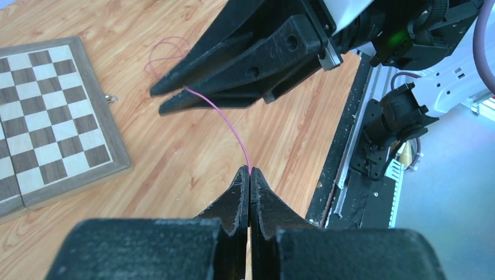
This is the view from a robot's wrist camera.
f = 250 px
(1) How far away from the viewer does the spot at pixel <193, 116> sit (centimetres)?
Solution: About 48.6 cm from the camera.
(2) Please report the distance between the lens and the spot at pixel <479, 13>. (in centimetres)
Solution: Close to 21.7 cm.
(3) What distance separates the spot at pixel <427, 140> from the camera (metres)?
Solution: Close to 0.591 m.
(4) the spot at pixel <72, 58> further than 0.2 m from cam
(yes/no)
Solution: yes
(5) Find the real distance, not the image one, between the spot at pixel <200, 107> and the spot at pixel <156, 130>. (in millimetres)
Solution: Looks like 283 mm.
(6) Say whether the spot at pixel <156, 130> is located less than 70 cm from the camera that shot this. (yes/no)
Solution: yes
